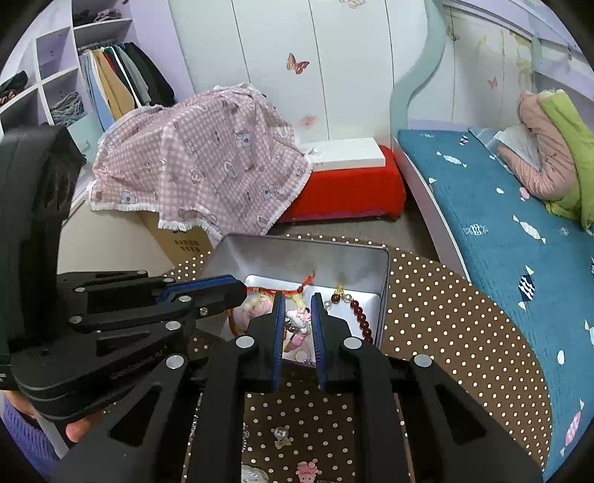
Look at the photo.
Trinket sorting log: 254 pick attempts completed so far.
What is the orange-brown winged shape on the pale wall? A butterfly decoration
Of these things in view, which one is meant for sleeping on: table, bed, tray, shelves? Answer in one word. Bed
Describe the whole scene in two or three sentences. A black gripper reaches over a round table with a brown polka-dot cover, where a grey tray holds beaded trinkets. Behind it are a pink checked cloth draped over something, a red-covered low piece with a white top, and open shelves with hanging clothes. A bed with blue patterned bedding stands on the right.
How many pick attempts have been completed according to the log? 254 pick attempts
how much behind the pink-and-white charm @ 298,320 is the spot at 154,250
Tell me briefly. By about 79.3 centimeters.
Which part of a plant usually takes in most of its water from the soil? The roots
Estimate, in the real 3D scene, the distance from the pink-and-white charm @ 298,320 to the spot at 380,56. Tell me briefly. Somewhere around 131.5 centimeters.
